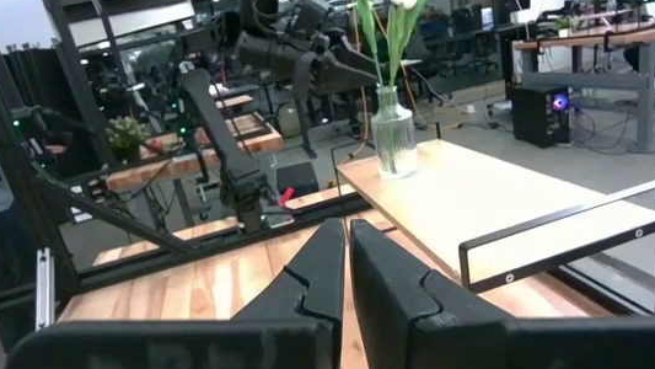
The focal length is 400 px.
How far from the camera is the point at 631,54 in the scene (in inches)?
113.49

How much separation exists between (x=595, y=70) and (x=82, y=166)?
11.901 feet

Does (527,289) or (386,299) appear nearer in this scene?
(386,299)

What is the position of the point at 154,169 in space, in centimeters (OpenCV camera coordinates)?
(-72.0, -6.5, 163.5)

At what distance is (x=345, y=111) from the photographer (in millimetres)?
4340

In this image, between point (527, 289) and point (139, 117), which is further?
point (139, 117)

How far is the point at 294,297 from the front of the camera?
6.5 cm

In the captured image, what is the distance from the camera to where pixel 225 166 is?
0.76 metres

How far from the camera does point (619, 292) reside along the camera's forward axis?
18.17 inches

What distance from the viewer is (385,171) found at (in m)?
0.59

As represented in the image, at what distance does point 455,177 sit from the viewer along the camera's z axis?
536 mm

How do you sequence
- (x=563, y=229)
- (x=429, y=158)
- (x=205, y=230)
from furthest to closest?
(x=205, y=230)
(x=429, y=158)
(x=563, y=229)

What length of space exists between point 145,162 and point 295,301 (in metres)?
1.85

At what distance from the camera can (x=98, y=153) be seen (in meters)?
1.77

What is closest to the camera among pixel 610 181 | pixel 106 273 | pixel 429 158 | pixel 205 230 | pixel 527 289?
pixel 527 289

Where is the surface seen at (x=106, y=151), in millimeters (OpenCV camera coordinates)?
(-1002, -148, 1769)

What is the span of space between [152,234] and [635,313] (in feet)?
2.44

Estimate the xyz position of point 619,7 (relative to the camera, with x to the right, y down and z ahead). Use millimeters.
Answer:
(2203, -1330, 2999)

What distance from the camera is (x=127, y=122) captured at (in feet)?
5.83

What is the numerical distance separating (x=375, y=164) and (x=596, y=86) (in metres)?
3.08

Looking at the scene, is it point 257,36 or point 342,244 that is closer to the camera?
point 342,244

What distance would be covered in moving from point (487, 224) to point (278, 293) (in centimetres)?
37.7

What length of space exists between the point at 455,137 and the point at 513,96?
69.1 centimetres
